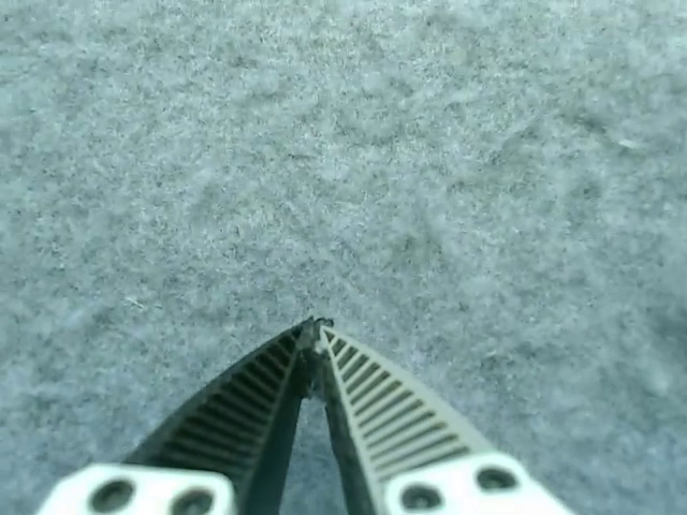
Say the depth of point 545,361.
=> Point 545,361 appears at a camera distance of 14.8 centimeters.
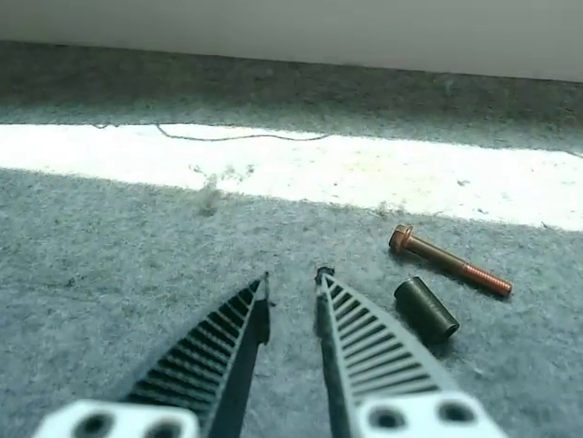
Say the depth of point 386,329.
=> Point 386,329 appears at a camera distance of 9.8 centimeters.
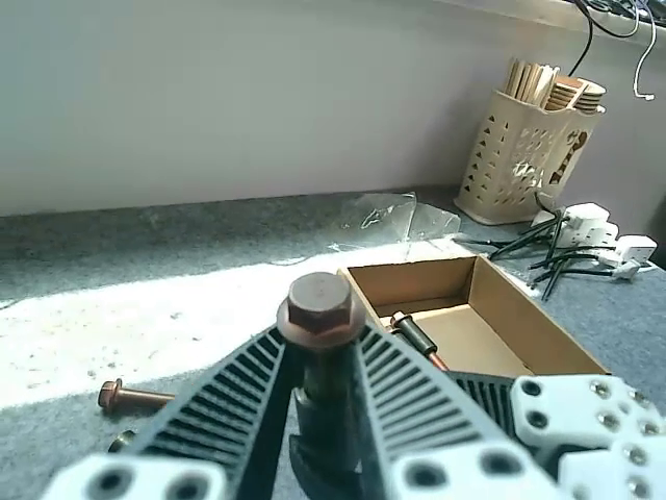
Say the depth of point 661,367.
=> Point 661,367 appears at a camera distance of 44.2 centimeters.
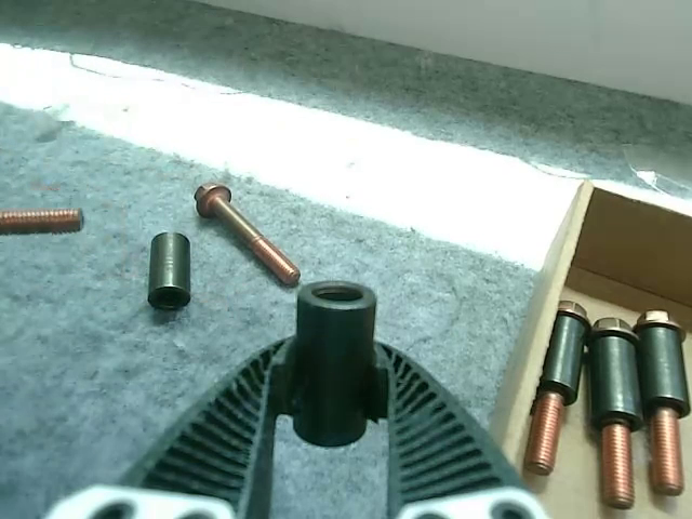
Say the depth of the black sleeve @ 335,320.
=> The black sleeve @ 335,320 appears at a camera distance of 11.3 centimeters.
